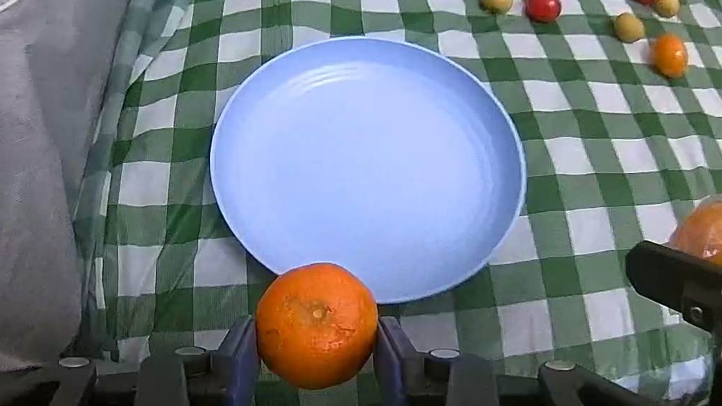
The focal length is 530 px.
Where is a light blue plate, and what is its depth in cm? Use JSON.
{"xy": [359, 154], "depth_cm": 34.7}
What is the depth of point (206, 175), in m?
0.34
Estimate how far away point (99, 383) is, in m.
0.09
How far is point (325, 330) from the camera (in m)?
0.14
